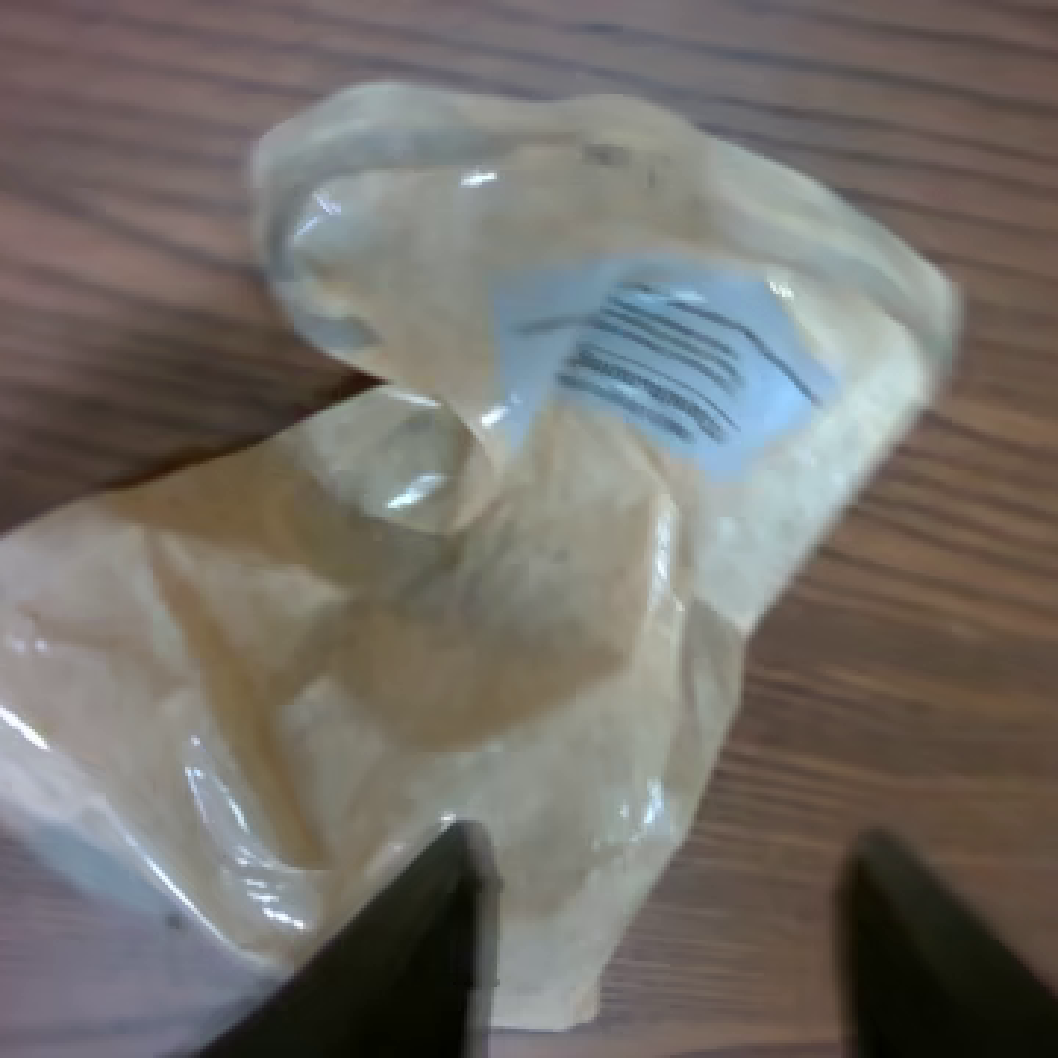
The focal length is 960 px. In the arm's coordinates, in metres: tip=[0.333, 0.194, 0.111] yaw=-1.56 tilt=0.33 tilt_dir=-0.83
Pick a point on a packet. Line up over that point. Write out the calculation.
Packet: pixel (380, 633)
Going straight down, the gripper lands at: (562, 652)
Gap right in the picture ≈ -0.029 m
Gap up in the picture ≈ 0.004 m
Picture right, in the arm's axes = (cos(yaw), sin(yaw)) = (cos(-1.56), sin(-1.56)) = (0.011, -1.000)
Picture up, in the arm's axes = (-sin(yaw), cos(yaw)) = (1.000, 0.011)
Move = gap right × picture right + gap up × picture up = -0.029 × (0.011, -1.000) + 0.004 × (1.000, 0.011) = (0.004, 0.029) m
Goal = tip + move = (0.333, 0.194) + (0.004, 0.029) = (0.337, 0.223) m
Length of the move = √(0.004² + 0.029²) = 0.029 m
Already lined up (within 0.02 m)? 0.029 ≥ 0.02, so no
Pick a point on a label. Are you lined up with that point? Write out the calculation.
Label: pixel (653, 339)
Going straight down, the gripper lands at: (562, 652)
Gap right in the picture ≈ 0.017 m
Gap up in the picture ≈ 0.051 m
Picture right, in the arm's axes = (cos(yaw), sin(yaw)) = (cos(-1.56), sin(-1.56)) = (0.011, -1.000)
Picture up, in the arm's axes = (-sin(yaw), cos(yaw)) = (1.000, 0.011)
Move = gap right × picture right + gap up × picture up = 0.017 × (0.011, -1.000) + 0.051 × (1.000, 0.011) = (0.051, -0.016) m
Goal = tip + move = (0.333, 0.194) + (0.051, -0.016) = (0.384, 0.178) m
Length of the move = √(0.051² + (-0.016)²) = 0.053 m
Lined up (within 0.02 m)? 0.053 ≥ 0.02, so no
